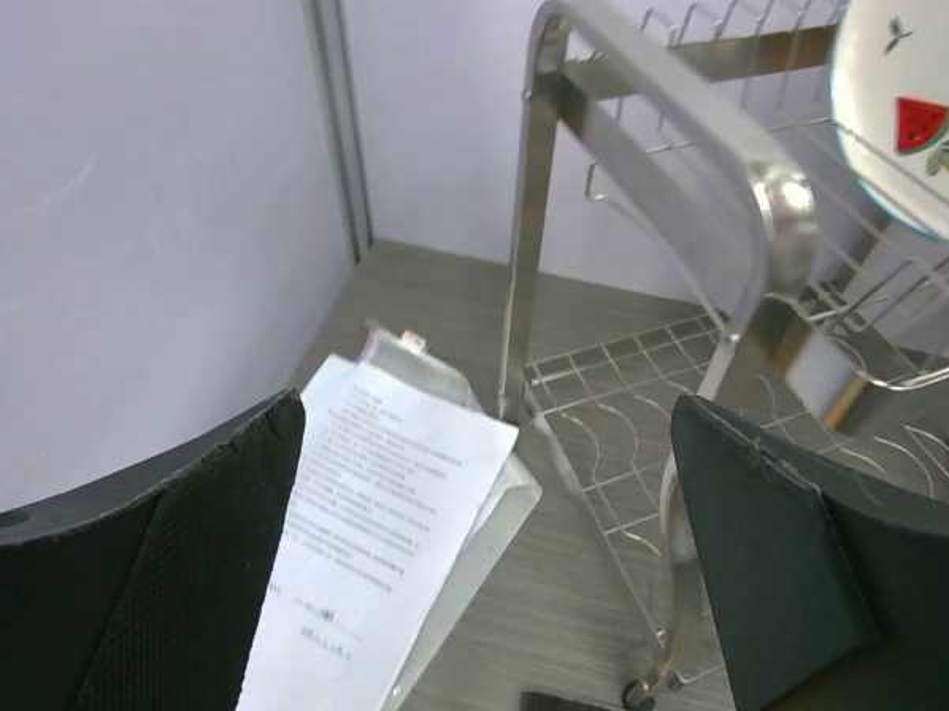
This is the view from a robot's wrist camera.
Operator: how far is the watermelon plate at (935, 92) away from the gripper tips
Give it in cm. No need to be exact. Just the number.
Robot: 34
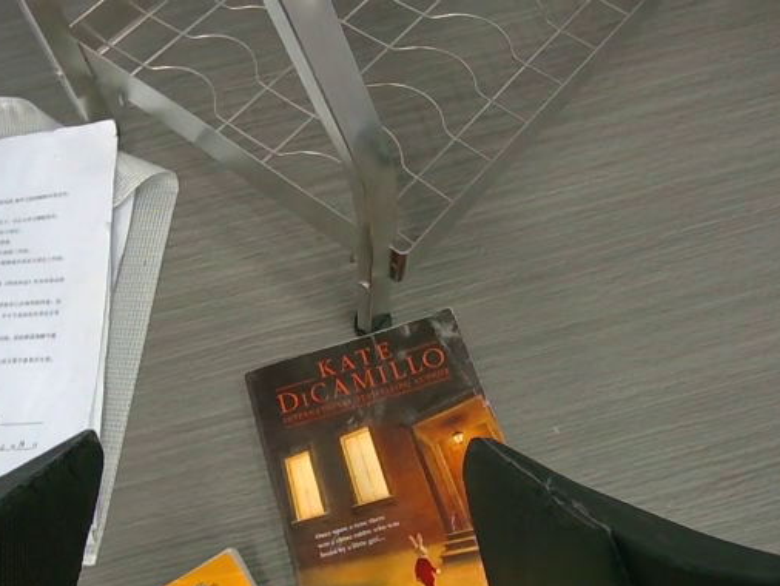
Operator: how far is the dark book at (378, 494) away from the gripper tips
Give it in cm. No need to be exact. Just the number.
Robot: 19
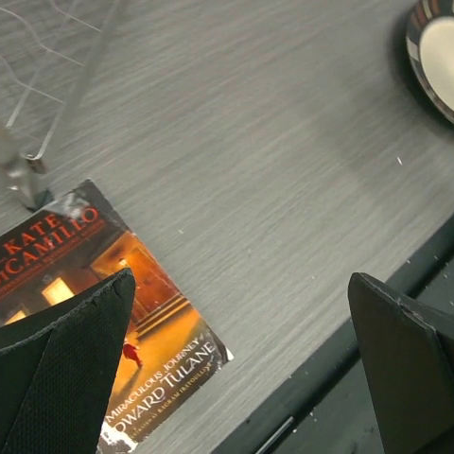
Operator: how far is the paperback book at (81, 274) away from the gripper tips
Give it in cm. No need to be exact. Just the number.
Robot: 20
